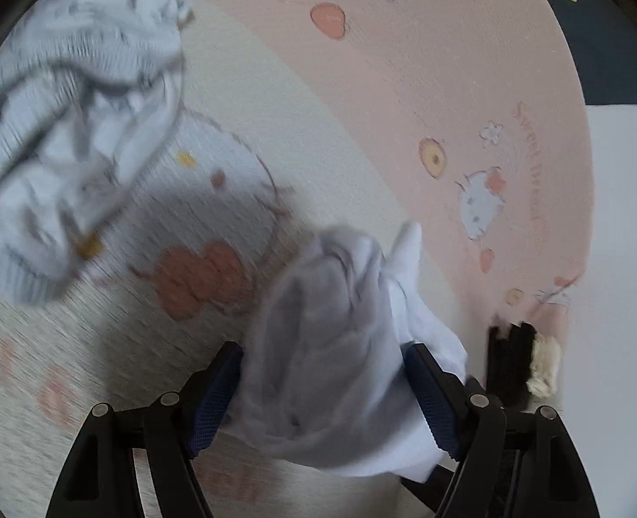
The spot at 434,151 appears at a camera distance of 368 mm.
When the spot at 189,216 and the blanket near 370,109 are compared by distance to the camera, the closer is the spot at 189,216.
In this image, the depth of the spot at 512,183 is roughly 444 mm.
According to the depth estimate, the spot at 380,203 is 206 mm from the camera.
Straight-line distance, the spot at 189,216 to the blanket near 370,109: 214 mm.
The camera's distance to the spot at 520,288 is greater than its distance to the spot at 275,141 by 489 mm.
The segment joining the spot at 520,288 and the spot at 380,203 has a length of 722 mm.
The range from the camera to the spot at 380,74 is 290 mm.
